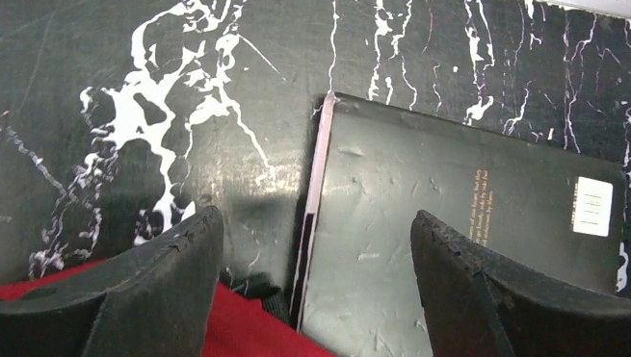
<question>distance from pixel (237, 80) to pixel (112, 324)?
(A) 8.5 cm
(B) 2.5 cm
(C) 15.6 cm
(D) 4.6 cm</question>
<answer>C</answer>
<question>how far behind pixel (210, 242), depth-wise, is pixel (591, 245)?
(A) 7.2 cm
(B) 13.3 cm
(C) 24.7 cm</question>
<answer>B</answer>
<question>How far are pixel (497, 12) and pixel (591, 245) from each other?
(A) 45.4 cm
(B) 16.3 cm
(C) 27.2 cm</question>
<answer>B</answer>
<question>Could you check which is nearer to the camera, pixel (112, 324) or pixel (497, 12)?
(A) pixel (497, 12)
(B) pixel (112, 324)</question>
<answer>B</answer>
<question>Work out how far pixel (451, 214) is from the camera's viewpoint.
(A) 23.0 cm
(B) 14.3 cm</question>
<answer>A</answer>
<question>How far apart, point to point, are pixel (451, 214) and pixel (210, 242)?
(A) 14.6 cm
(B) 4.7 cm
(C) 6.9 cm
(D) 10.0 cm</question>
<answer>A</answer>
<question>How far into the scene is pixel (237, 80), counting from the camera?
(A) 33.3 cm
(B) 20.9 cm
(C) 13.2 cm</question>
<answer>B</answer>
